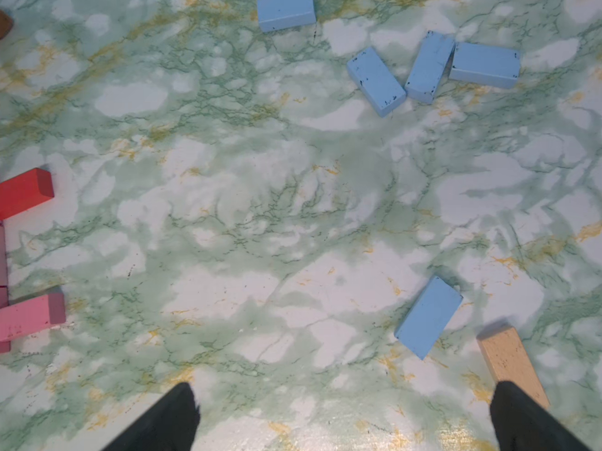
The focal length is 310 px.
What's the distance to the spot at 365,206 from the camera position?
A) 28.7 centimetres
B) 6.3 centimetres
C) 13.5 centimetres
A
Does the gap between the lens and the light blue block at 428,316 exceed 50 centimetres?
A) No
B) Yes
A
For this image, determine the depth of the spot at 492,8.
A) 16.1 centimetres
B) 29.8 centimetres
B
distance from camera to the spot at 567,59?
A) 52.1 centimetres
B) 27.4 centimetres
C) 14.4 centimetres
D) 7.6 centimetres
B
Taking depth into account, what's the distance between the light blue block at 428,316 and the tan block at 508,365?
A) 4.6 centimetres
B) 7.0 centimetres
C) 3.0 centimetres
B
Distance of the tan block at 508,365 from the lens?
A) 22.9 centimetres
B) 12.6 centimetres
A
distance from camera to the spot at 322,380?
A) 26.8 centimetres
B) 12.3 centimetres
A
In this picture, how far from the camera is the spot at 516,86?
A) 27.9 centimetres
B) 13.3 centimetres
A
